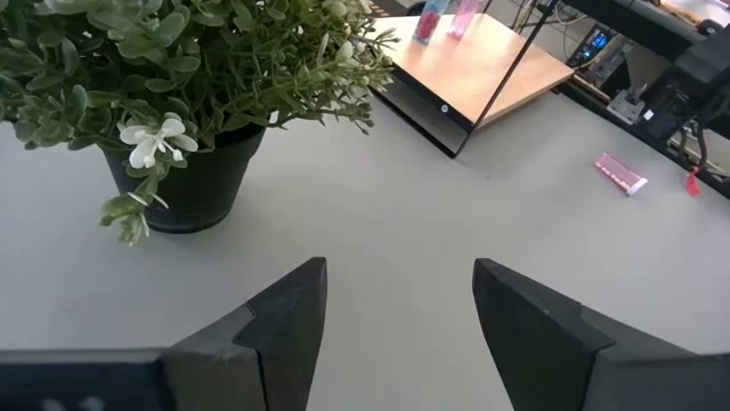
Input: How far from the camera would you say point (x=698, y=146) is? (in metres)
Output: Maybe 0.602 m.
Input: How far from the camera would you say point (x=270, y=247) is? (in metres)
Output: Maybe 0.248 m.
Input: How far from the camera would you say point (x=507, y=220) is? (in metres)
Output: Maybe 0.337 m.
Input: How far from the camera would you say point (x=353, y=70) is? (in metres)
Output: Maybe 0.149 m.
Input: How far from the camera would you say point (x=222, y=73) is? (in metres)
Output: Maybe 0.142 m.
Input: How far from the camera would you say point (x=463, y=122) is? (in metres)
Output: Maybe 0.366 m.
